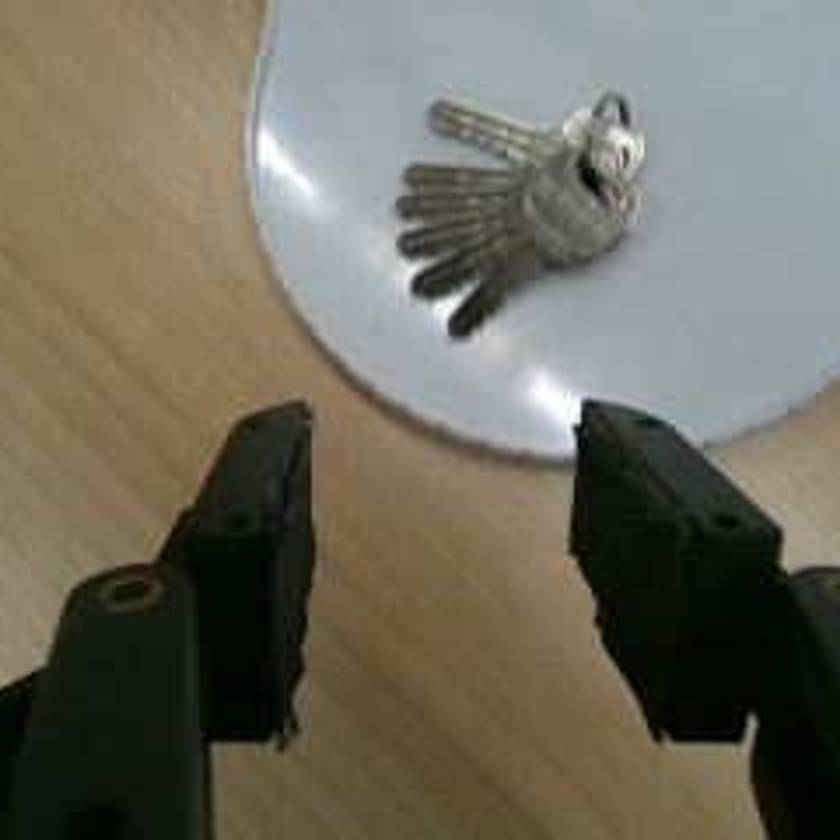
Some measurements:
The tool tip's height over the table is eight centimetres.
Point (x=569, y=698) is zero centimetres above the table.
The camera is nineteen centimetres above the table.
